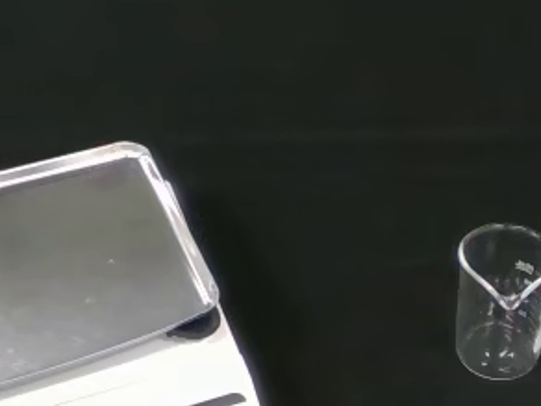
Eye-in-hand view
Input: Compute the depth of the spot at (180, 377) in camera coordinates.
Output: 57.2 cm.
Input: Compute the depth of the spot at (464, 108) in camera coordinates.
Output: 83.1 cm.
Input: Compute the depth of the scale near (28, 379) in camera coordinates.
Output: 56.4 cm.
